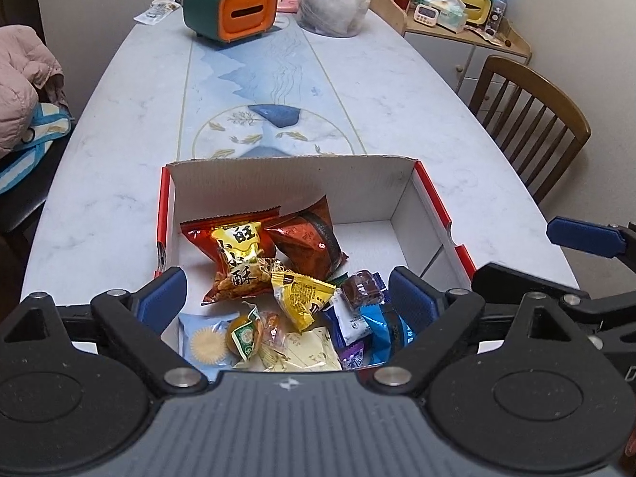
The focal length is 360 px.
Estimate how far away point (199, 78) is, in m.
0.674
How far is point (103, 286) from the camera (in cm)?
35.0
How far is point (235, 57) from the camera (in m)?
0.757
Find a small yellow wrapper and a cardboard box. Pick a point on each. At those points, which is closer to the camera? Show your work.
Small yellow wrapper: pixel (301, 296), depth: about 31.8 cm
Cardboard box: pixel (391, 220), depth: about 46.1 cm
Depths: 31.8 < 46.1
Closer to the camera: small yellow wrapper
